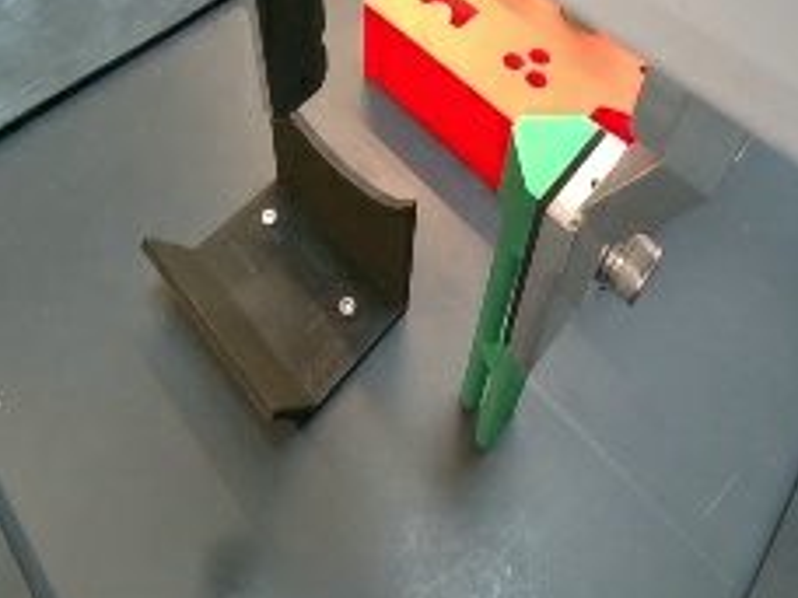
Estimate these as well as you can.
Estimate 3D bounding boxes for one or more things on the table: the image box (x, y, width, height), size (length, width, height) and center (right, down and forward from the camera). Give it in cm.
- black plastic holder: [144, 115, 272, 308]; [11.6, 10.4, 6.1]; [-7.0, -1.4, 31.4] cm

